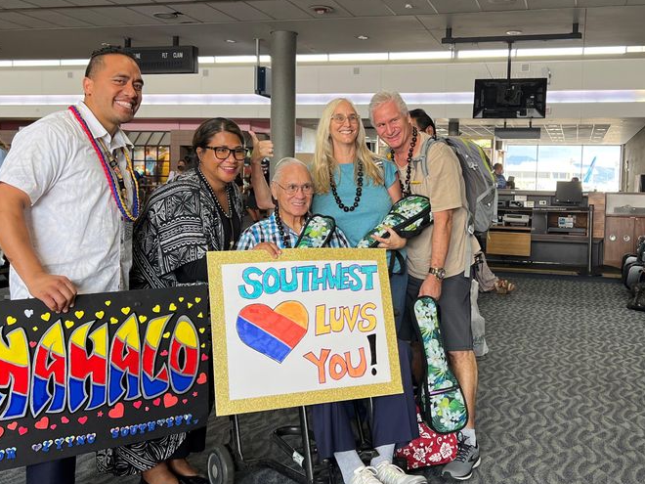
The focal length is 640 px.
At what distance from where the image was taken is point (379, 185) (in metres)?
2.57

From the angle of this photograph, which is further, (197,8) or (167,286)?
(197,8)

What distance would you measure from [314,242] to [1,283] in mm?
4396

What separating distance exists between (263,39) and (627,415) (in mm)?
7708

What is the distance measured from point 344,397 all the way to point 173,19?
7.35 metres

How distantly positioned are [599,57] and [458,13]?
23.0ft

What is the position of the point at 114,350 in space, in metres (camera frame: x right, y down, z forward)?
(-0.60, 0.31, 1.96)

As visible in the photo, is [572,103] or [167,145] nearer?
[572,103]

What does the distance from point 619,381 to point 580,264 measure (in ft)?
18.0

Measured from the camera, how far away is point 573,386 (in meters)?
3.84

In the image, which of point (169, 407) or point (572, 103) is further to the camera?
point (572, 103)

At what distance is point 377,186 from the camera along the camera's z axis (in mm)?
2559

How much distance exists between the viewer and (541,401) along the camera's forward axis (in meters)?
3.58

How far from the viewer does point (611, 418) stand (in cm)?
331

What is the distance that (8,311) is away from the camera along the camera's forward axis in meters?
1.79

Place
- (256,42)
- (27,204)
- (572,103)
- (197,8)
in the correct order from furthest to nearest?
(572,103)
(256,42)
(197,8)
(27,204)

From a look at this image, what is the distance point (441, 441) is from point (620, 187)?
2410 centimetres

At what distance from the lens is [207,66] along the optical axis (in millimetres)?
15922

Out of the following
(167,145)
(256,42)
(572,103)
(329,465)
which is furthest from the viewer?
(167,145)

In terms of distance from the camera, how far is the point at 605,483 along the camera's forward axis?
257 cm

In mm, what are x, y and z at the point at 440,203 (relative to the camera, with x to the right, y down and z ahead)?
(477, -154, 2565)

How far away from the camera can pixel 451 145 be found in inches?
113

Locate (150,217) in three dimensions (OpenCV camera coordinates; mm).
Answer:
(-608, -89, 2345)
